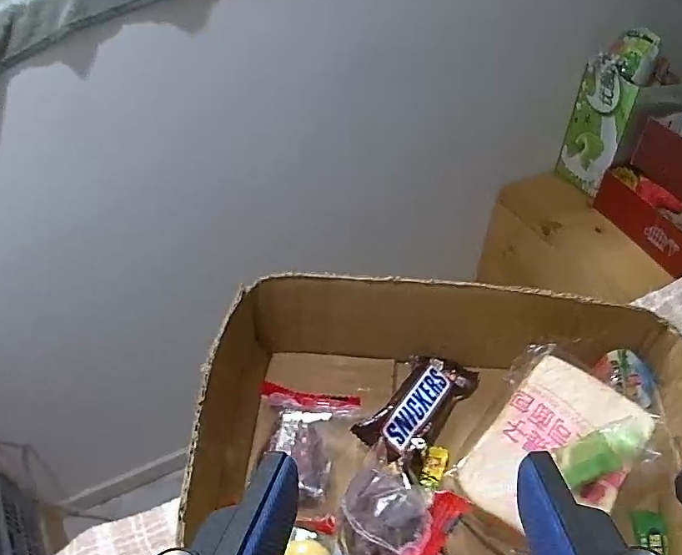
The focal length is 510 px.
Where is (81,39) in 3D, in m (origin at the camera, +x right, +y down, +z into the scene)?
(-0.260, -0.237, 0.421)

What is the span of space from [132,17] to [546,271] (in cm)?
72.2

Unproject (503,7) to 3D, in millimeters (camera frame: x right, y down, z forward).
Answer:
(209, -380, 616)

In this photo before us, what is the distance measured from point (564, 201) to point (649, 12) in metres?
0.414

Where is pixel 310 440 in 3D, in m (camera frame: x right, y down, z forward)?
(-0.016, 0.078, 0.240)

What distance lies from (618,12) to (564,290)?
1.640 feet

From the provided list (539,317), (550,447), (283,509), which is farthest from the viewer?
(539,317)

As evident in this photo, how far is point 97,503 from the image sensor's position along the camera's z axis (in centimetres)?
88.1

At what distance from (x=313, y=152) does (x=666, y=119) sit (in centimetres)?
61.6

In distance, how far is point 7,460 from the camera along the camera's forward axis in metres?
0.695

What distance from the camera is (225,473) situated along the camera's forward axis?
0.782 ft

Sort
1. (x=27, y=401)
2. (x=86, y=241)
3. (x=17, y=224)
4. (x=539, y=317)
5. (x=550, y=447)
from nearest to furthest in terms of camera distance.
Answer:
1. (x=550, y=447)
2. (x=539, y=317)
3. (x=17, y=224)
4. (x=86, y=241)
5. (x=27, y=401)

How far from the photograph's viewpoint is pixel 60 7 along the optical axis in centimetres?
38.2

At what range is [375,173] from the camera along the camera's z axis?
72.3 centimetres

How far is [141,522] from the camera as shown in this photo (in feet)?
0.805

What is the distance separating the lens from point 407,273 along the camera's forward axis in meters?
0.911

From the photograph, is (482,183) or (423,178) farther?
(482,183)

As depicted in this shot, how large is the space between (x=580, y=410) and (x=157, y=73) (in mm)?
494

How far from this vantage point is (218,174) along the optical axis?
1.987 feet

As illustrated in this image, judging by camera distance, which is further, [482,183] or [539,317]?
[482,183]

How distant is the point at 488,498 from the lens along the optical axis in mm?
213

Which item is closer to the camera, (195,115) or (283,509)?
(283,509)

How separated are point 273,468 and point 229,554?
0.031m
